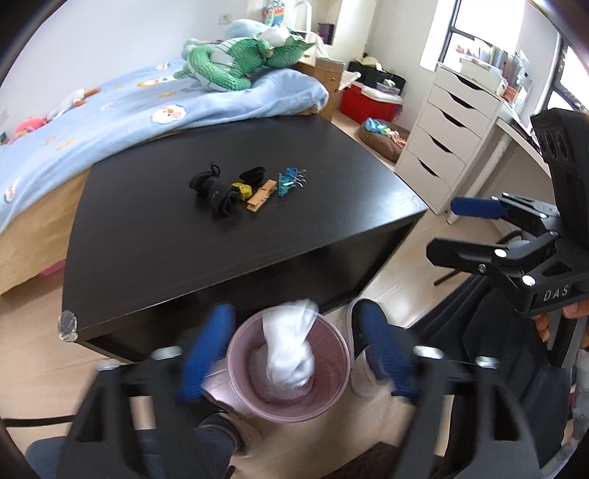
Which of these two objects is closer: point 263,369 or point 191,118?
point 191,118

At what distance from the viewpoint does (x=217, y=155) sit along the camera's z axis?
1.183 ft

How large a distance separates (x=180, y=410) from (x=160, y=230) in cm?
25.4

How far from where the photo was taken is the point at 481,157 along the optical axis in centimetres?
68.5

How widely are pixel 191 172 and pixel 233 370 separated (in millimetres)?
332

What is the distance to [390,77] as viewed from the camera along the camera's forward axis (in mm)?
1223

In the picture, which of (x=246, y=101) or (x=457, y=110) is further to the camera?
(x=457, y=110)

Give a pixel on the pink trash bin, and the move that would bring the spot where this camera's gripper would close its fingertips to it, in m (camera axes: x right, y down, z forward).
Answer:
(331, 402), offset (0.056, 0.210, 0.172)

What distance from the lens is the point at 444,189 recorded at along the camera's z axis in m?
0.896

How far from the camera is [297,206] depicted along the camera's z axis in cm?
30.5

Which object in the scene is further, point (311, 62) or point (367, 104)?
point (367, 104)

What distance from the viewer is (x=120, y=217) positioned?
0.253 m

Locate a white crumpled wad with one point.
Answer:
(293, 350)

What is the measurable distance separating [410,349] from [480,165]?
3.574 ft

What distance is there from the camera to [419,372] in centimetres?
6.4

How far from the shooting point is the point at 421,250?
83.0 centimetres

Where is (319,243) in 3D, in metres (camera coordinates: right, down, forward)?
(0.026, -0.008, 0.271)

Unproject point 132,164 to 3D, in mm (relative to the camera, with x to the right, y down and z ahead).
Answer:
(-320, -166, 330)

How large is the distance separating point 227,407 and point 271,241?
0.456 m
